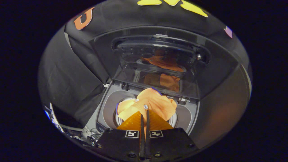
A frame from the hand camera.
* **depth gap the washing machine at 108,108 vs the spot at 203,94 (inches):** 3.0
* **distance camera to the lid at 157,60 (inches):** 5.4
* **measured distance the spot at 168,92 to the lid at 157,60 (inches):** 5.3
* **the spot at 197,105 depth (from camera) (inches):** 7.8
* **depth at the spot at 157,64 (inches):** 5.8
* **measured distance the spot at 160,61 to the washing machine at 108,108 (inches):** 10.8
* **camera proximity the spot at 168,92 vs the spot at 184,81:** spot at 184,81
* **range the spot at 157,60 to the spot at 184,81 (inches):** 3.4
